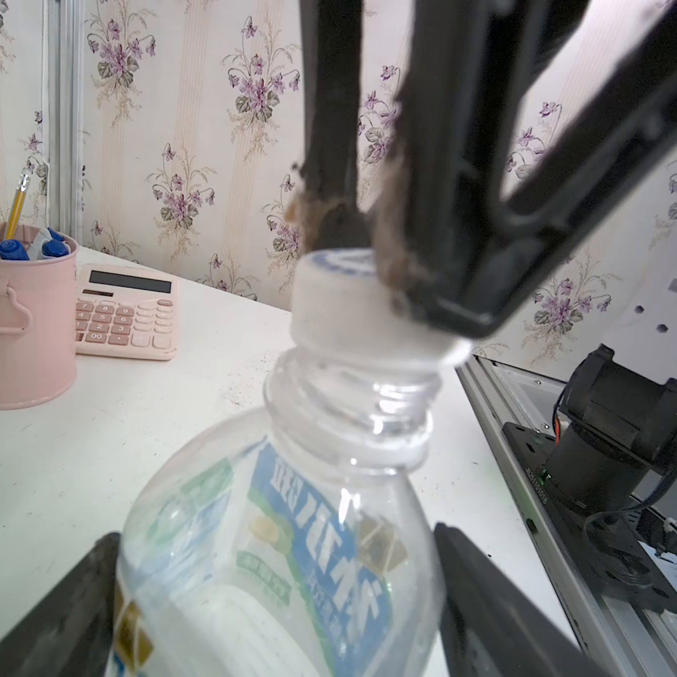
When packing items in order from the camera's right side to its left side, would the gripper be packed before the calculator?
Yes.
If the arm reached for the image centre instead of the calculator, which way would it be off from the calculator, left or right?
Right.
